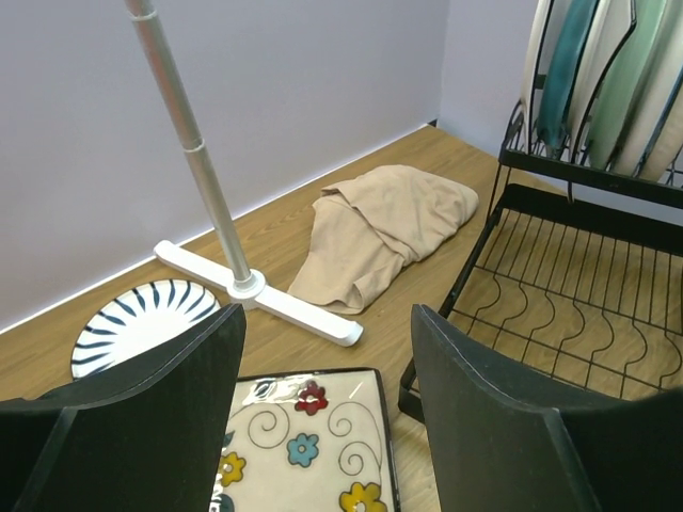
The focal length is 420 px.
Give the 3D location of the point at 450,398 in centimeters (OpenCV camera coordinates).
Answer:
(2.5, 3.2, 9.6)

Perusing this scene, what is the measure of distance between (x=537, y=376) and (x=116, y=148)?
0.634 meters

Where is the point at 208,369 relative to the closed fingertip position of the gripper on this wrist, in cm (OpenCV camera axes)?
(-3.0, 1.0, -3.8)

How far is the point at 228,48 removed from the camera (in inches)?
23.40

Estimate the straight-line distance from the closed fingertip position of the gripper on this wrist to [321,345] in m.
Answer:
0.418

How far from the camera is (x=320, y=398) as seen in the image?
49.0 centimetres

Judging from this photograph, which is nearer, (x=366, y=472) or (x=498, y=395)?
(x=498, y=395)

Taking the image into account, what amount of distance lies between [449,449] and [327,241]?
0.564 metres

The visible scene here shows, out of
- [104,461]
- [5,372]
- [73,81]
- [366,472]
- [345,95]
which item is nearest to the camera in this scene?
[104,461]

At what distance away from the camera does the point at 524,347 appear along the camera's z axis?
20.03 inches

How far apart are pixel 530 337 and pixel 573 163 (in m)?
0.230

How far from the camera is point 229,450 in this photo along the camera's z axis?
45.6 centimetres

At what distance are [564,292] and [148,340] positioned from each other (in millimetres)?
572

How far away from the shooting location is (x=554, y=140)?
0.380 meters

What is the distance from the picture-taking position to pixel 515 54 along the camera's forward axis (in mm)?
747

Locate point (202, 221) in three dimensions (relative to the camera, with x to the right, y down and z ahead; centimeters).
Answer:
(-24.7, -6.9, 72.4)

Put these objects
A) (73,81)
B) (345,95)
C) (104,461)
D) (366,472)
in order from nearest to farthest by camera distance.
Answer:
(104,461) < (366,472) < (73,81) < (345,95)

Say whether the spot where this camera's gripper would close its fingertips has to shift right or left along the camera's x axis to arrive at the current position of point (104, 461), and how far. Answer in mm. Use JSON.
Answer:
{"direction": "left", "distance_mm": 31}

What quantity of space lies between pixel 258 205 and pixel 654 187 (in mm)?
597

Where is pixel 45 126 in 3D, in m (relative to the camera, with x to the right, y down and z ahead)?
(-0.370, -0.167, 0.512)

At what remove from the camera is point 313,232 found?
0.670m

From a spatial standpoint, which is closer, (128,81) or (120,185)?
(128,81)

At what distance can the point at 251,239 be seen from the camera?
0.710 metres

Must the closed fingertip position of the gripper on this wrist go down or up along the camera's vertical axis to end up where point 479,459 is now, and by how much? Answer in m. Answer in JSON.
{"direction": "down", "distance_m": 0.018}

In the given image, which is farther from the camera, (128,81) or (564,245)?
(564,245)

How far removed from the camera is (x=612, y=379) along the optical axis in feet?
1.547

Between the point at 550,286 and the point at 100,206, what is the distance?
649 mm
